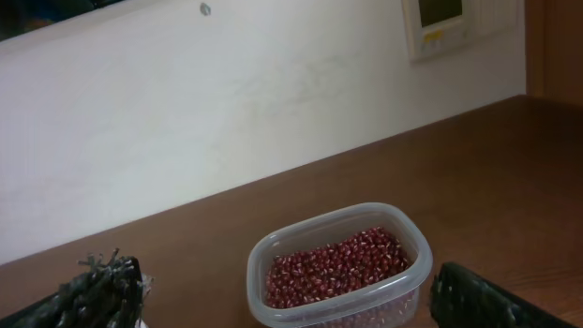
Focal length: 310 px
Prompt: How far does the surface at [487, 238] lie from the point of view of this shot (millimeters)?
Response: It's about 332 millimetres away.

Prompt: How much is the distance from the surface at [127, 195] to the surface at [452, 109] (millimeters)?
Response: 702 millimetres

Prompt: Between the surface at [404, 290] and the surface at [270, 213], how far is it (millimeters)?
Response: I get 311 millimetres.

